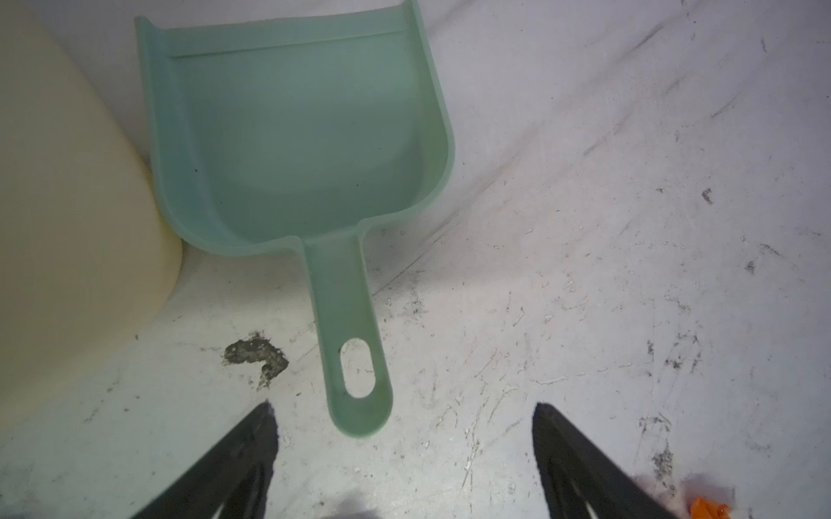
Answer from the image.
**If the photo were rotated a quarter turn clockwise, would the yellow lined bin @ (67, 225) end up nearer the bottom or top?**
Top

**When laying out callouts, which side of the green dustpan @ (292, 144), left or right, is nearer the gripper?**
Right

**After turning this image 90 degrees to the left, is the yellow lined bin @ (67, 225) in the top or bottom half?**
Bottom

